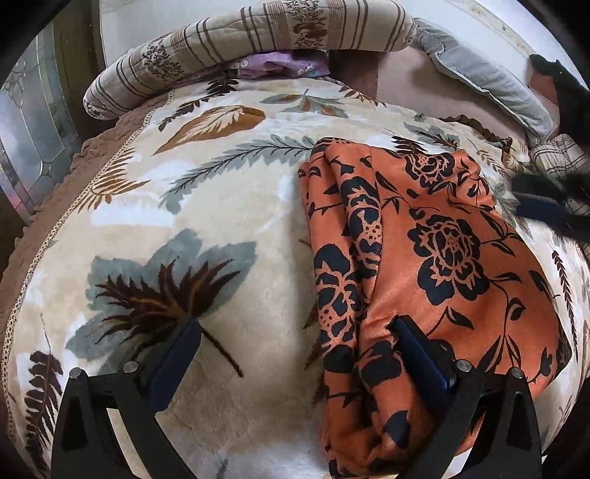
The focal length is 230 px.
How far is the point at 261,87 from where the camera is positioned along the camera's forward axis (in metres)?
0.37

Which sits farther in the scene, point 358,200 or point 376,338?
point 358,200

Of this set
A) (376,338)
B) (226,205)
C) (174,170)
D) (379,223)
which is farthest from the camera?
(174,170)

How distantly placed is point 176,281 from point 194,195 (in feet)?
0.31

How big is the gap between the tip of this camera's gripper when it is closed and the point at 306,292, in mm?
20

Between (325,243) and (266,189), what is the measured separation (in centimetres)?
10.0

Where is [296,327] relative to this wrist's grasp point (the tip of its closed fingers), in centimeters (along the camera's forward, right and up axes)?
(0.1, 0.2, -1.0)

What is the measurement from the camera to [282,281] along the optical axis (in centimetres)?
14.9

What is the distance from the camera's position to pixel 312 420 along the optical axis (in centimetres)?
9.8

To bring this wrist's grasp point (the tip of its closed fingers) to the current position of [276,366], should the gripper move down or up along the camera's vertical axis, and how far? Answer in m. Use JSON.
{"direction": "down", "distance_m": 0.029}

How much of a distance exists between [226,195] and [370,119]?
0.31 metres

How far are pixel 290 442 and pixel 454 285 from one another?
0.422 feet

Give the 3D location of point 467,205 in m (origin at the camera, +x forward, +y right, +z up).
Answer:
(0.160, 0.160, 0.044)

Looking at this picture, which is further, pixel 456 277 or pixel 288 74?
pixel 288 74

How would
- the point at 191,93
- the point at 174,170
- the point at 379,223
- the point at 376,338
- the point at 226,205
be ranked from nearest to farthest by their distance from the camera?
the point at 376,338 → the point at 379,223 → the point at 226,205 → the point at 174,170 → the point at 191,93

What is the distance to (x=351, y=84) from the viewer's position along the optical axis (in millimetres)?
421

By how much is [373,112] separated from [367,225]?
384mm

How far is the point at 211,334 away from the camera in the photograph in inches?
4.77

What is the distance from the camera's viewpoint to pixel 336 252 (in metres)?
0.12

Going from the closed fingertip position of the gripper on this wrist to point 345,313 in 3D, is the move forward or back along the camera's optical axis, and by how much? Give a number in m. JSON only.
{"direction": "back", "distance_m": 0.022}

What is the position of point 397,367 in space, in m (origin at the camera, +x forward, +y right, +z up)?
(0.078, 0.043, -0.048)

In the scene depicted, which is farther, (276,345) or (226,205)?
(226,205)

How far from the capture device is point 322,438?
3.57 inches

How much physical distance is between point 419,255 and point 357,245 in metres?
0.04

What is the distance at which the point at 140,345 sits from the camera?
109mm

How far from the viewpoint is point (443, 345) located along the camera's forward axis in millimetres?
90

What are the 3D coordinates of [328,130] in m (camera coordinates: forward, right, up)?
(0.288, 0.049, 0.175)
